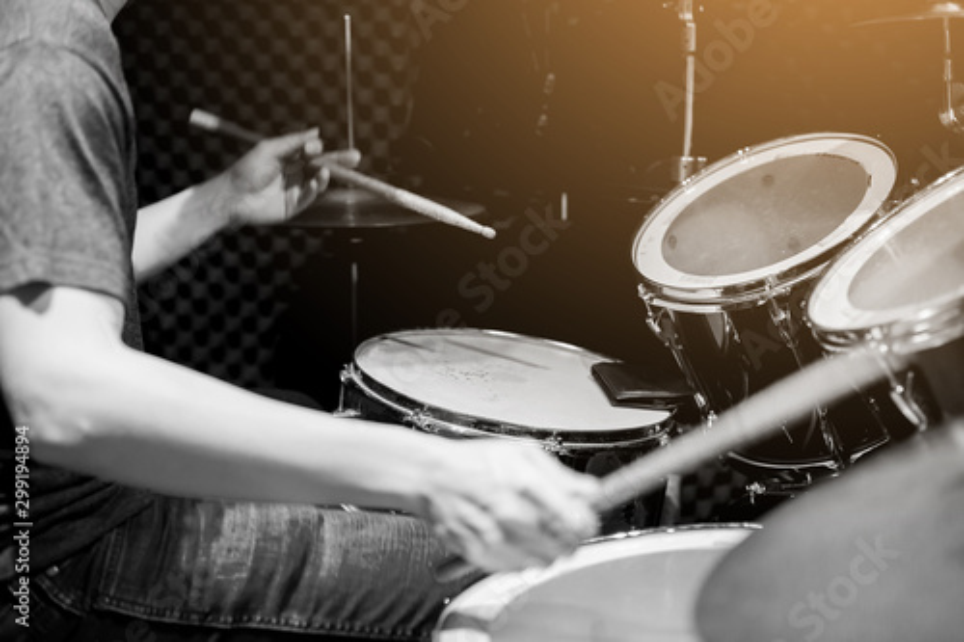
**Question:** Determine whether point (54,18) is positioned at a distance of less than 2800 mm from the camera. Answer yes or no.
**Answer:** yes

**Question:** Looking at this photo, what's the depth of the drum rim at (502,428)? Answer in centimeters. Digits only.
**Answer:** 166.8

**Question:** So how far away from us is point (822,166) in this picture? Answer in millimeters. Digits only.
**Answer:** 1832

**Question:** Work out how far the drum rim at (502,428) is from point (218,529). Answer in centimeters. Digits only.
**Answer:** 40.0

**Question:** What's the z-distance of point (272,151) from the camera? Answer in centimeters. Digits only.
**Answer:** 175.2

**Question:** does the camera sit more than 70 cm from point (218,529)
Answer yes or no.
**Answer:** yes

